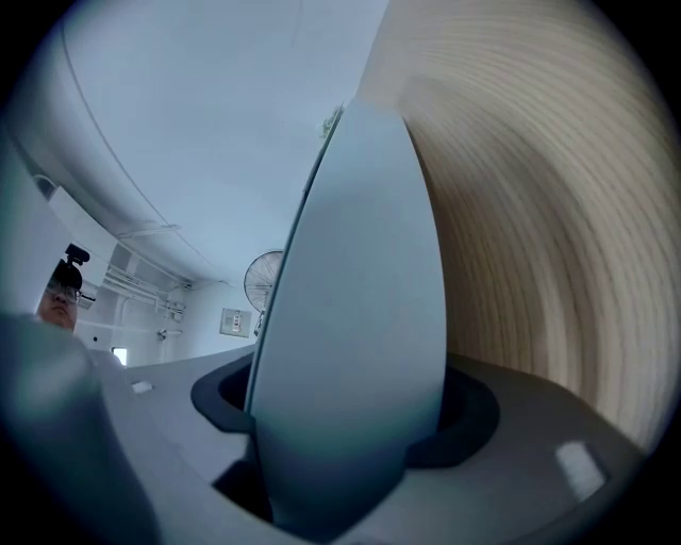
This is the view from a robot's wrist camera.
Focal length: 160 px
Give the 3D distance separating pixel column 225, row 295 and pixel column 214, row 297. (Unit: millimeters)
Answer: About 224 millimeters apart.
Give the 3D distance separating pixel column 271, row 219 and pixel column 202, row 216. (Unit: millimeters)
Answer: About 600 millimeters apart.
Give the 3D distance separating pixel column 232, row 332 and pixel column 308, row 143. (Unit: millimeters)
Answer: About 3015 millimeters apart.
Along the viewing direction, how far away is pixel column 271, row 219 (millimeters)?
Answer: Maybe 1065 millimeters.
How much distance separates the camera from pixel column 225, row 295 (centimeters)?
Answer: Its depth is about 261.9 centimeters.
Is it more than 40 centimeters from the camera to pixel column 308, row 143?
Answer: Yes.
